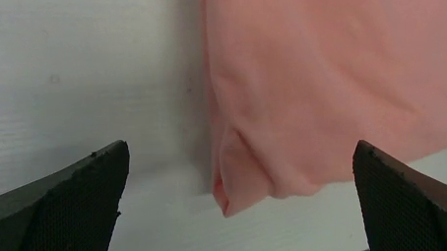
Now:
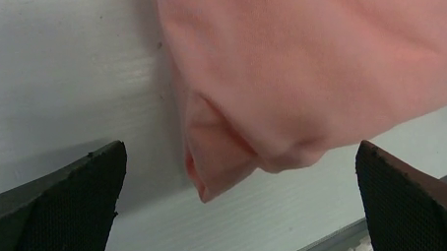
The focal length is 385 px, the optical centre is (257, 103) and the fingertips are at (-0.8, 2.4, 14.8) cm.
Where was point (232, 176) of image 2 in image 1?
[250, 197]
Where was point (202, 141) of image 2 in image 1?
[231, 165]
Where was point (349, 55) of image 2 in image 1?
[343, 109]
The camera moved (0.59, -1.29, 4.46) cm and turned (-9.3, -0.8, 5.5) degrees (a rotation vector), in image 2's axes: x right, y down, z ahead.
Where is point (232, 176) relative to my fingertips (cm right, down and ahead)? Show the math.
In image 1: (250, 197)
Lens distortion: small
With the camera's turn undone = (250, 197) rotated by (9.3, 0.8, -5.5) degrees = (261, 133)
Shift in y = 133 − 176 = -43 px
Pixels from centre = 133 − 103 = 30 px
Depth = (focal length × move down − pixels from centre × move ahead) / shift = (385 × (-1.29) − 30 × 4.46) / (-43) = (-496.65 − 133.8) / (-43) = -630.45 / (-43) = 14.7 cm
Right of the camera = (x − centre x) × depth / focal length = (232 − 257) × 14.7 / 385 = -1.0 cm
Down from the camera = (y − centre y) × depth / focal length = (176 − 103) × 14.7 / 385 = 2.8 cm
Offset = (right, down, depth) − fingertips = (-1.0, 2.8, 14.7) − (-0.8, 2.4, 14.8) = (-0.2, 0.4, -0.1) cm
Would the fingertips close on that exact spot? yes
